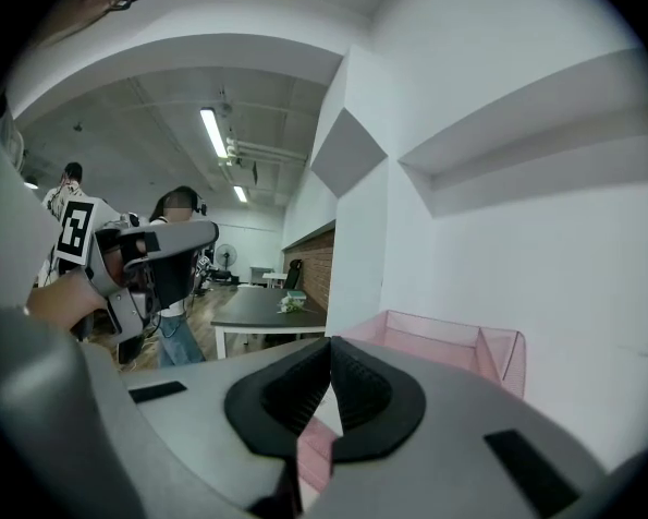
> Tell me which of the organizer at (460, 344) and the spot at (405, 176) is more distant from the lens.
Of the organizer at (460, 344) and the spot at (405, 176), the one with the larger depth is the spot at (405, 176).
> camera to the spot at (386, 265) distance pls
The distance from the camera to the spot at (386, 265) is 16.3 inches.
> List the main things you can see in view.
In view are a dark-jawed gripper, a pink mesh container, a table, a chair, a standing fan, ceiling lights, a black and white marker and two people.
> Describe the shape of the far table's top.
It is a flat, roughly rectangular top with straight edges.
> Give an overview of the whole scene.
A gripper with dark jaws is in the foreground of an indoor room with white walls and long ceiling lights. A pink mesh container sits close by, with a table further back. Two people are on the left, near a device bearing a black and white square marker.
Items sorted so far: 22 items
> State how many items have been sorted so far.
22 items
